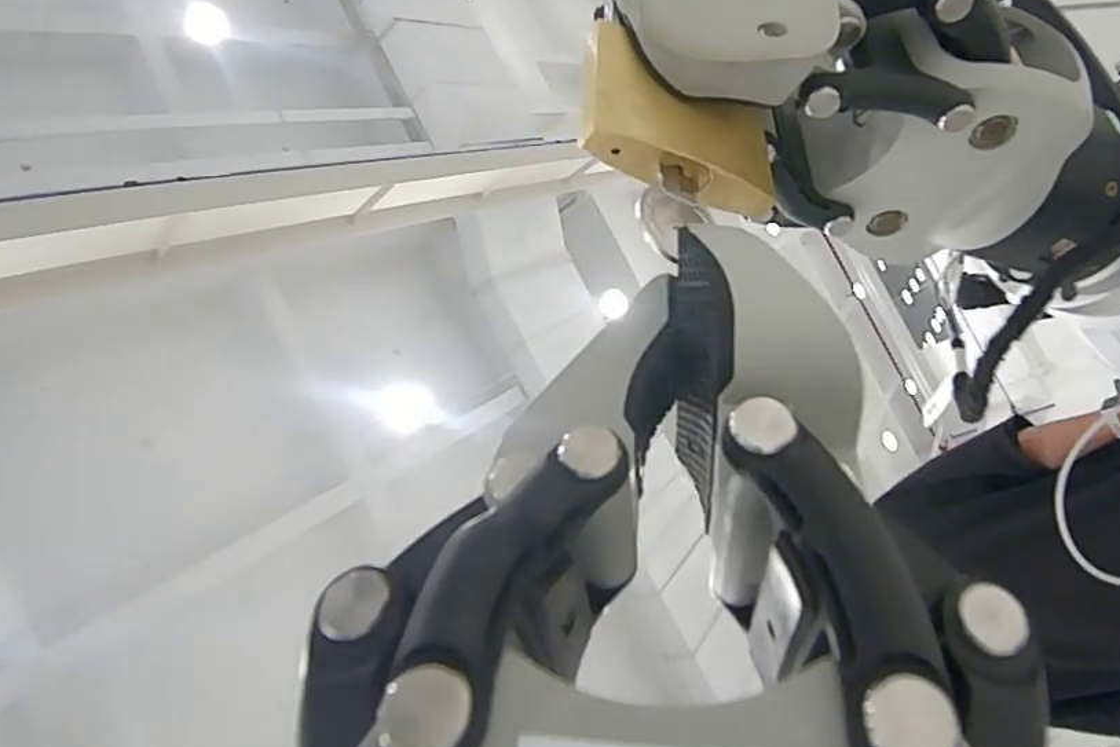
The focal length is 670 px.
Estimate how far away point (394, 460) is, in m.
3.193
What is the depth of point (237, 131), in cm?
318.9
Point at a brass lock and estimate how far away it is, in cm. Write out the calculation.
Position in the image: (666, 130)
Opposite edges: (582, 75), (773, 194)
Apparent span = sqrt((773 - 582)^2 + (194 - 75)^2) = 225 px
Physical span ≈ 5.8 cm
Depth = focal length * physical span / apparent span = 670 * 5.8 / 225 = 17.3 cm
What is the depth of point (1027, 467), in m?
1.021
